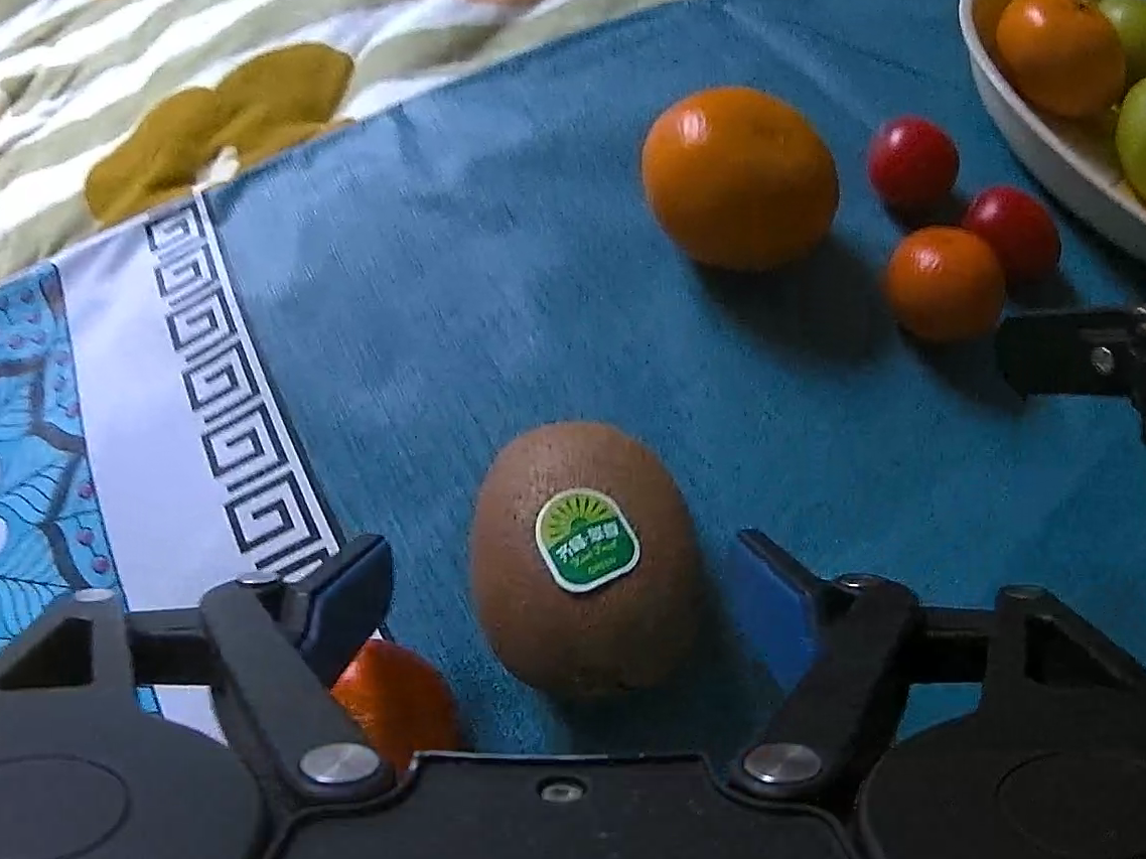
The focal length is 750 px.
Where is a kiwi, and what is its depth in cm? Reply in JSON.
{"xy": [583, 556], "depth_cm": 14.2}
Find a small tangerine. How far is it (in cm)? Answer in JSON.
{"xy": [395, 702], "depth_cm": 13.9}
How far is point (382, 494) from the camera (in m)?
0.190
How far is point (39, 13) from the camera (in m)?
0.714
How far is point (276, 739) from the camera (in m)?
0.064
